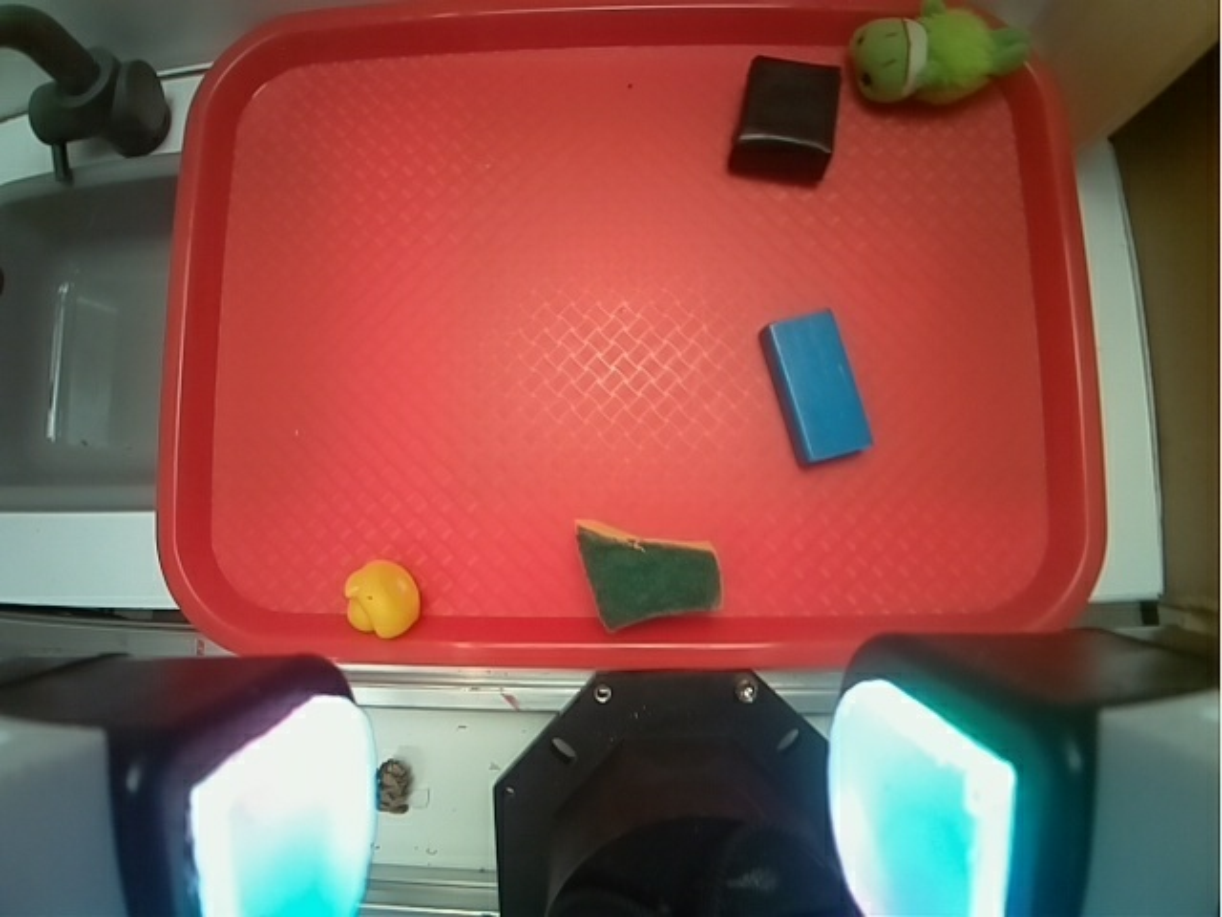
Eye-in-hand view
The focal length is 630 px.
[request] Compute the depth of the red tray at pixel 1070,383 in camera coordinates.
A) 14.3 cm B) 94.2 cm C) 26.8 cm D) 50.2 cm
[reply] C
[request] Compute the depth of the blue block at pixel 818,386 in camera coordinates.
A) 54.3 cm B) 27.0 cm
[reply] B
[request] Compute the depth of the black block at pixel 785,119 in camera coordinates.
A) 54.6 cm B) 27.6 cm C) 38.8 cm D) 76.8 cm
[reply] B
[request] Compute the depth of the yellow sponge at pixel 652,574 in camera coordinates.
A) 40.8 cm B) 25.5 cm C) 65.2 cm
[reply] B
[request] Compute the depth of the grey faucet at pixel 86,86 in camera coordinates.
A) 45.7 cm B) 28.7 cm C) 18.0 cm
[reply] B
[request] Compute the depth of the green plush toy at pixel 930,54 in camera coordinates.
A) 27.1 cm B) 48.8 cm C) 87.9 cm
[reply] A
